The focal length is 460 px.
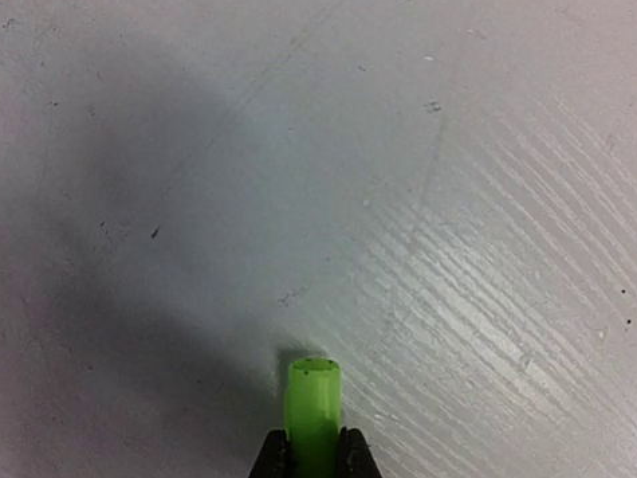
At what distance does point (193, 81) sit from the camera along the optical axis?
10.1cm

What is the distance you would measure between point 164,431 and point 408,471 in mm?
61

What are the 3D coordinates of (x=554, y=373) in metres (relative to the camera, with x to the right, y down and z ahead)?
(0.061, 0.035, 0.104)

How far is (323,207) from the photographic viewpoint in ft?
0.335

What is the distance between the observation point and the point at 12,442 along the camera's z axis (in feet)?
0.332

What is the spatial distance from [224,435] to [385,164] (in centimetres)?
7.5

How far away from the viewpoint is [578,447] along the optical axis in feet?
0.343

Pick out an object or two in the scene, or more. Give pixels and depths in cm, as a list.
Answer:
- green marker cap (313, 430): 9.0 cm

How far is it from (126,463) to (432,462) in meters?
0.078

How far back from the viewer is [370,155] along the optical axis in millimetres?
102

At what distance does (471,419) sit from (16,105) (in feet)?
0.469

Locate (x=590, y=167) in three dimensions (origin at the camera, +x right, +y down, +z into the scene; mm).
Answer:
(71, -18, 104)

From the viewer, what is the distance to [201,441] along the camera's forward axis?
0.102 metres

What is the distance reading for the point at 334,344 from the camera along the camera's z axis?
10.3 centimetres

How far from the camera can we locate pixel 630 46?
0.340 feet
